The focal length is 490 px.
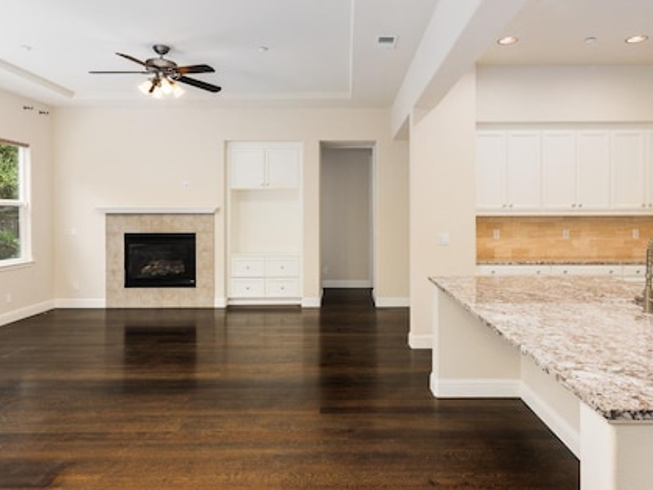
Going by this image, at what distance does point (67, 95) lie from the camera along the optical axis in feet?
21.4

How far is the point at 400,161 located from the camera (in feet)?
23.1

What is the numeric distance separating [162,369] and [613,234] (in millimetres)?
4940

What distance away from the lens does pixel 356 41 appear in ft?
13.9

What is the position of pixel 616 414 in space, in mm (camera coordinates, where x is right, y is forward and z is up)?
(662, 1113, -386)

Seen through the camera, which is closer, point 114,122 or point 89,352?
point 89,352

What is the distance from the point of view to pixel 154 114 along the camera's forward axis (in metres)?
7.13

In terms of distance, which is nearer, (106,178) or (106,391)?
(106,391)

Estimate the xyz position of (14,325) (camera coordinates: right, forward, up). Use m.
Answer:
(-3.77, 6.06, -0.97)

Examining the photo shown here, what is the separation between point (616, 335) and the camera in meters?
1.78

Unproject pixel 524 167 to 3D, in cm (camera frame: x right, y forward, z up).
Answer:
(215, 525, 84)

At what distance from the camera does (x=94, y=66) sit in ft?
17.8

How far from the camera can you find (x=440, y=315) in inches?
139

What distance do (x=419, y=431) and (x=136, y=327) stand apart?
4105mm

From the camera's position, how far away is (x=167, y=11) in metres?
3.93

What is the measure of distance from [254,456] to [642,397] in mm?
2097

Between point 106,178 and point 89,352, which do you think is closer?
point 89,352

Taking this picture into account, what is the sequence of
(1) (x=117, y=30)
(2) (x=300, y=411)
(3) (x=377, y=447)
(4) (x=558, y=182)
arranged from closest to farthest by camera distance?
(3) (x=377, y=447) → (2) (x=300, y=411) → (1) (x=117, y=30) → (4) (x=558, y=182)

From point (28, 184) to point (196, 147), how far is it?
2.24 m

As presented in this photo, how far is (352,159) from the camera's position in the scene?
29.2 ft

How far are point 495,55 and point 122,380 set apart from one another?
177 inches

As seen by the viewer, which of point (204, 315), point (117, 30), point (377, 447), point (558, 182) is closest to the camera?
point (377, 447)

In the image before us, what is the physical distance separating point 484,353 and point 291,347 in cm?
208
